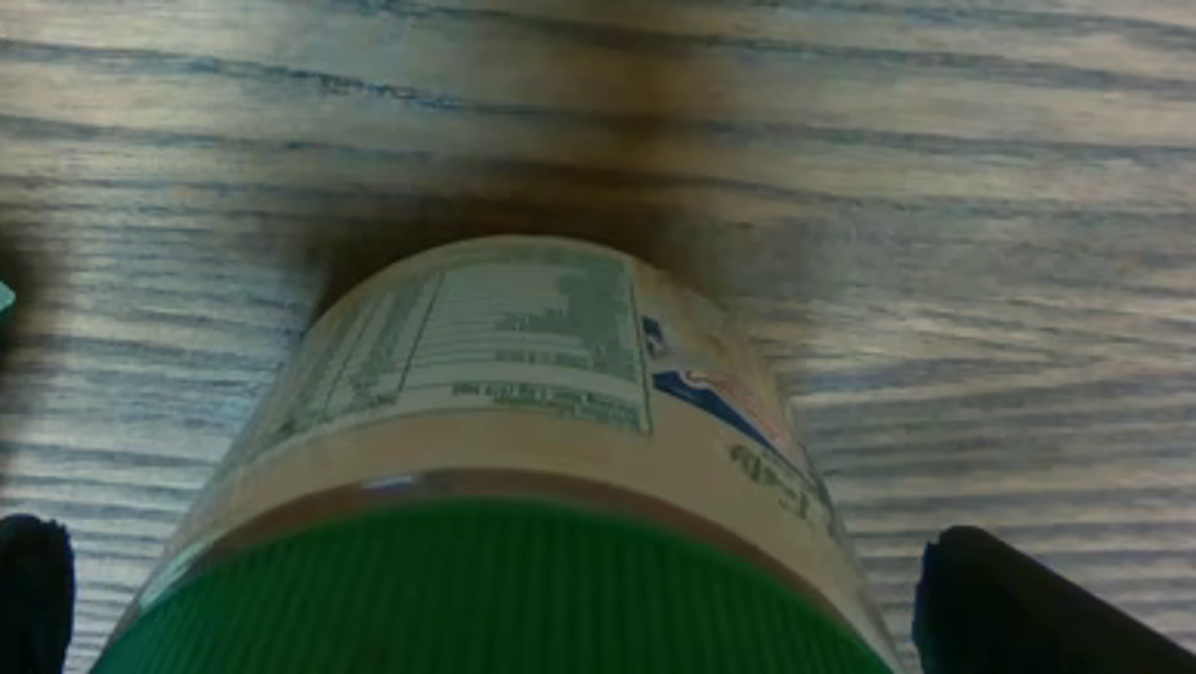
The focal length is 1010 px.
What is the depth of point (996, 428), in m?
0.126
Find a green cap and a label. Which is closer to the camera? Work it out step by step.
Green cap: pixel (520, 632), depth ~ 6.1 cm
Label: pixel (520, 354), depth ~ 9.1 cm
Depths: 6.1 < 9.1
Closer: green cap
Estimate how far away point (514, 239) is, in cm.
12.2
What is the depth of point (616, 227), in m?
0.122
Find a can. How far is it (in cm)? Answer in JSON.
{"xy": [505, 564], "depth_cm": 6.6}
